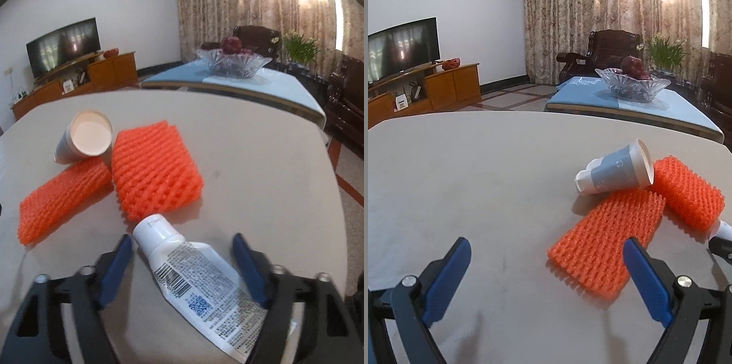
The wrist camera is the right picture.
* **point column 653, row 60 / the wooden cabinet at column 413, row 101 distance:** 298.0 centimetres
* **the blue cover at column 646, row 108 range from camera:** 55.2 centimetres
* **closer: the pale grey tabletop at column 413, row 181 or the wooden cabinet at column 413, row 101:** the pale grey tabletop
